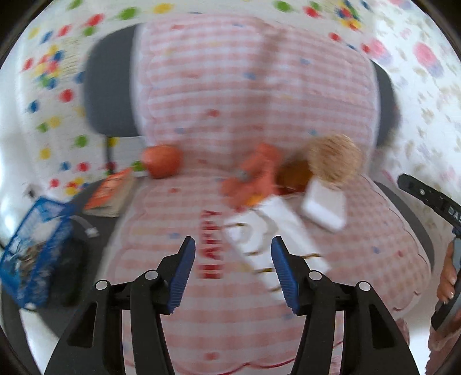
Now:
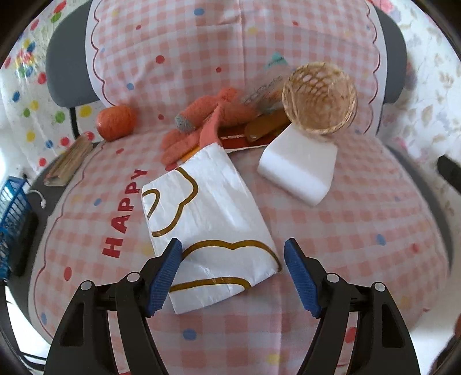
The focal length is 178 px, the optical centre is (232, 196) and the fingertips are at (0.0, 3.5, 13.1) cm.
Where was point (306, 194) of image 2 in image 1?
[331, 226]
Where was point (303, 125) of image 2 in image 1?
[325, 180]
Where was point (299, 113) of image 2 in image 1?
[321, 170]
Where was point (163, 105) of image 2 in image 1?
[208, 152]
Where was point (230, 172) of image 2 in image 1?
[290, 215]
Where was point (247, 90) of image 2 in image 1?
[278, 146]
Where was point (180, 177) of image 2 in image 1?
[258, 217]
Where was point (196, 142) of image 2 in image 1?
[254, 191]
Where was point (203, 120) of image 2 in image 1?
[258, 174]
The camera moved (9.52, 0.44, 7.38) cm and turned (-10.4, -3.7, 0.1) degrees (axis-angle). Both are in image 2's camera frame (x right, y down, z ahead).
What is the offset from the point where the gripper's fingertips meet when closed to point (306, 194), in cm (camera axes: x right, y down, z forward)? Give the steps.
Match in image 1: (331, 226)
Lens distortion: too large to triangulate
Depth by eye ≈ 15.2 cm
Right of the camera ≈ 6.8 cm
Down from the camera ≈ -0.2 cm
Offset = (right, down, depth) − fingertips = (6.8, -0.2, 15.2) − (0.0, 3.5, 13.1) = (6.8, -3.7, 2.1) cm
Between the fingers? no
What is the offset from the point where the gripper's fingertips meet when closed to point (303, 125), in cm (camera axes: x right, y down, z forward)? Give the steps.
Match in image 1: (325, 180)
Lens distortion: too large to triangulate
Depth by eye ≈ 18.5 cm
Right of the camera ≈ 8.3 cm
Down from the camera ≈ -8.3 cm
Offset = (right, down, depth) − fingertips = (8.3, -8.3, 18.5) − (0.0, 3.5, 13.1) = (8.3, -11.8, 5.4) cm
Between the fingers? no
